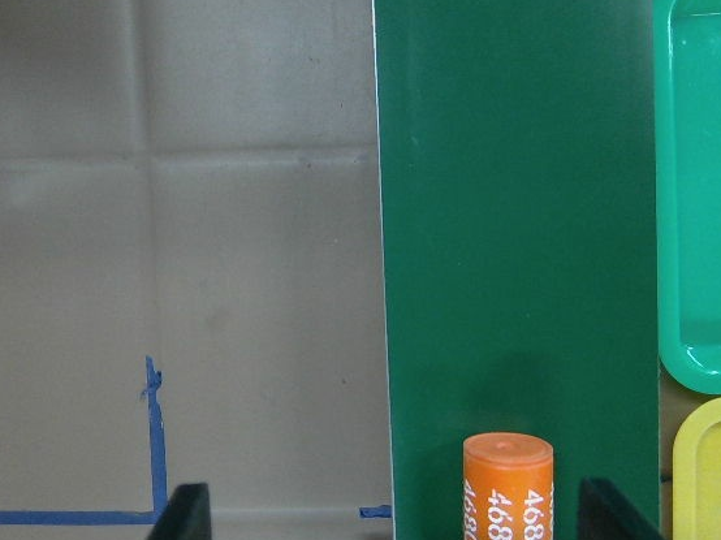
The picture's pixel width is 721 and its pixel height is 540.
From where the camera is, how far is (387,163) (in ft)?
1.063

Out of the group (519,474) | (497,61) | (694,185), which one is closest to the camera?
(519,474)

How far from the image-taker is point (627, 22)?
0.320 metres

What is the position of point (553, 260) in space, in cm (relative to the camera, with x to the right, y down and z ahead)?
(10.5, -0.5, 32.8)

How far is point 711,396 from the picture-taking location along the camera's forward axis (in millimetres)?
397

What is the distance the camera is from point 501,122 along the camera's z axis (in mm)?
324

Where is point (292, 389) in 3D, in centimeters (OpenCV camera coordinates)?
(-4.6, 8.1, 40.5)

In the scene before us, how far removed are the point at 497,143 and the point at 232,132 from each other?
0.577 ft

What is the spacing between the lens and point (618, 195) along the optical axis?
0.325 metres

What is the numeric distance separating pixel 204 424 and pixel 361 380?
11.1 centimetres

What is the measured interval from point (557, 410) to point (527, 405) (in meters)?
0.017

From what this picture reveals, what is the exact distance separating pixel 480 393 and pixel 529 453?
1.84 inches

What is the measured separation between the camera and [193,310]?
404mm

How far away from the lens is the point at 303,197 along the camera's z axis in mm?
398

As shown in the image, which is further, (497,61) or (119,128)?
(119,128)

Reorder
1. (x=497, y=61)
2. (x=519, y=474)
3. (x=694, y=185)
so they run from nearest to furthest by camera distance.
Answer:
(x=519, y=474) → (x=497, y=61) → (x=694, y=185)

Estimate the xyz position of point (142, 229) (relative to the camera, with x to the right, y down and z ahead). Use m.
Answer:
(-0.146, -0.027, 0.402)

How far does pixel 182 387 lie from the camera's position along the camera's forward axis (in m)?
0.407

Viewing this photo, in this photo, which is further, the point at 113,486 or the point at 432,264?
the point at 113,486

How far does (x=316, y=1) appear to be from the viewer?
39.1cm

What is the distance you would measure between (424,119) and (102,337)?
259 mm

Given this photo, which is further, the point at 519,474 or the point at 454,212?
the point at 454,212

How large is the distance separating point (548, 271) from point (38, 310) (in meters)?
0.332
